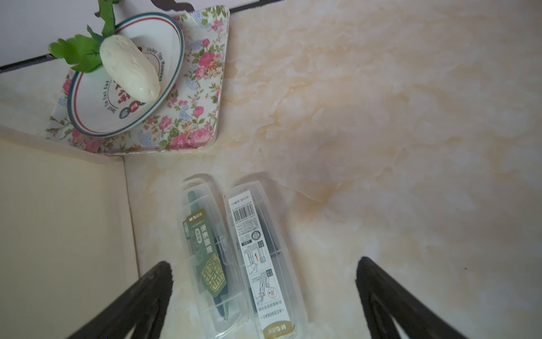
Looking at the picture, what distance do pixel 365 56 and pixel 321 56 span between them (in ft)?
0.165

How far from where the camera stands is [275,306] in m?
0.155

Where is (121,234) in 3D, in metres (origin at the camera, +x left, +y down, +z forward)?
(0.159, 0.075, 0.211)

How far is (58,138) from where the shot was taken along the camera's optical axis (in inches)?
12.14

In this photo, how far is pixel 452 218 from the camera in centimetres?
16.0

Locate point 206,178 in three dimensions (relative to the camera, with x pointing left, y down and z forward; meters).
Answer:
(0.068, 0.016, 0.225)

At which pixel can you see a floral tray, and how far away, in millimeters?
[202,88], 262 millimeters

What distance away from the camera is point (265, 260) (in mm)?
169

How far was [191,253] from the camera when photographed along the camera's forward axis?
18.6 cm

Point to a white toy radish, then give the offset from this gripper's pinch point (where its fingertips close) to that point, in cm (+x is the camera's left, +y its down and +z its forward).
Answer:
(128, 70), offset (17.2, -16.0, 14.5)

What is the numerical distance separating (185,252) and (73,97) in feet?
0.979

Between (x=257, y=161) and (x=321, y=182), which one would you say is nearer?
(x=321, y=182)

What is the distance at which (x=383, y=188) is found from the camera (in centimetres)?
17.8

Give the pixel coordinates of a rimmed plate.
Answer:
(88, 117)

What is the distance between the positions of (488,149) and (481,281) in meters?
0.103

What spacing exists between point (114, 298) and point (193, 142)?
0.559 feet

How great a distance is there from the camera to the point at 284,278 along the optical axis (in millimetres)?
166

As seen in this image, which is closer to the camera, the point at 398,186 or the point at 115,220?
the point at 398,186

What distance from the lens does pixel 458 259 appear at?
151 mm

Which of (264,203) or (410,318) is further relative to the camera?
(264,203)
